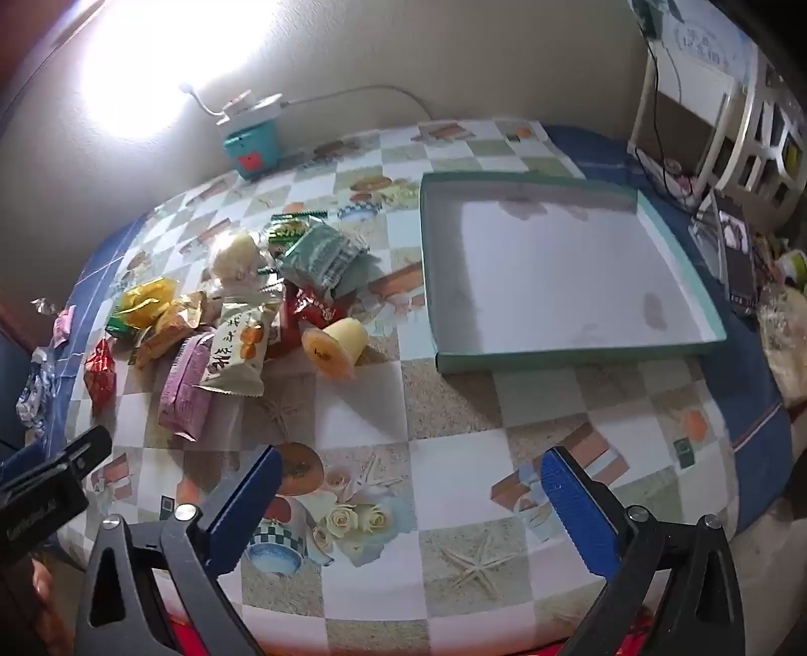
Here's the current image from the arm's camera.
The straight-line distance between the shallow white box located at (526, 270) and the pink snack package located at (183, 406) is 0.319m.
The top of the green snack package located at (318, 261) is 0.047m above the tabletop.
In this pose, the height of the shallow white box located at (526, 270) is 0.032m.
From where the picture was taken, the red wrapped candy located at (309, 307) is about 0.244m away.
